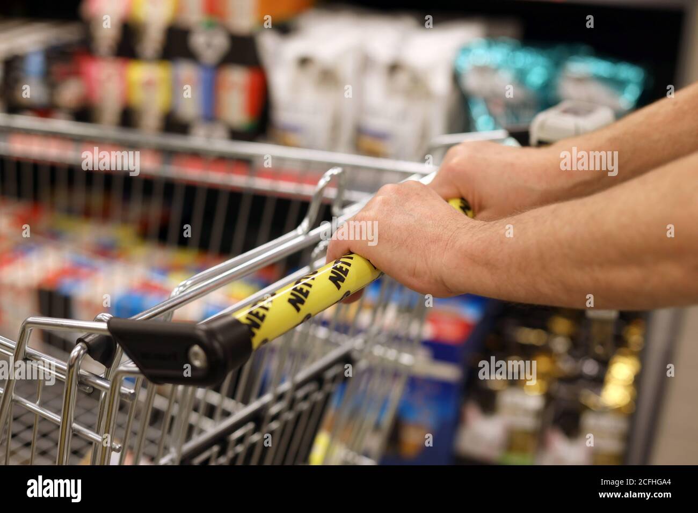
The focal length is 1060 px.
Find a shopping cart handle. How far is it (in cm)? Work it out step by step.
Location: (244, 324)
Edges: (137, 364), (472, 215)
Size in pixels = sqrt((472 - 137)**2 + (364 - 215)**2) = 367 px
True size ~ 30.2 cm
Depth = focal length * true size / size in pixels = 1060 * 30.2 / 367 = 87.2 cm
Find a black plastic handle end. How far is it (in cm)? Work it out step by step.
Location: (183, 349)
Edges: (112, 336), (251, 353)
Size in pixels = sqrt((251 - 112)**2 + (353 - 336)**2) = 140 px
True size ~ 11.3 cm
Depth = focal length * true size / size in pixels = 1060 * 11.3 / 140 = 85.6 cm
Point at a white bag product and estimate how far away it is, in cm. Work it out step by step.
Location: (412, 89)
Edges: (379, 155), (444, 23)
Size in pixels = sqrt((444 - 379)**2 + (155 - 23)**2) = 147 px
True size ~ 27.7 cm
Depth = focal length * true size / size in pixels = 1060 * 27.7 / 147 = 199.7 cm
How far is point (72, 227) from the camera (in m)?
2.343
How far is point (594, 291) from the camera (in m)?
0.914
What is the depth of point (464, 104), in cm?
205.2
